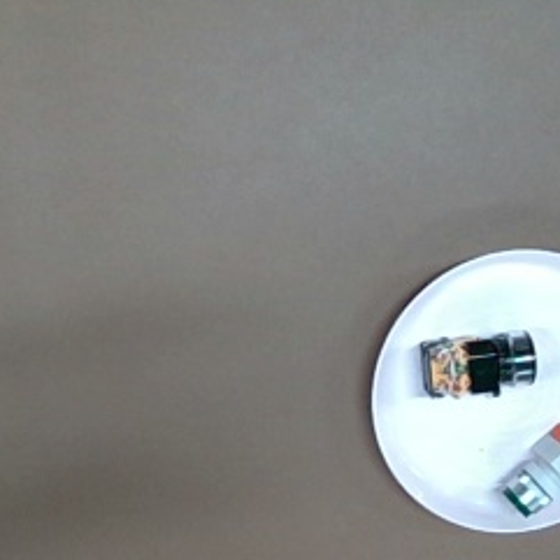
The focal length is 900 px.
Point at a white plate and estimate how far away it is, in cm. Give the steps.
Position in the image: (454, 451)
Endpoints: (515, 252), (515, 530)
Span in the image = 530 − 252 = 278 px
Physical span ≈ 18.3 cm
Distance from the camera = focal length × physical span / span in the image = 900 × 18.3 / 278 = 59.2 cm
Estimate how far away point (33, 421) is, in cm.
59.3
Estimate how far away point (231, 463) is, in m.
0.60
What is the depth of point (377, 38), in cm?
54.0
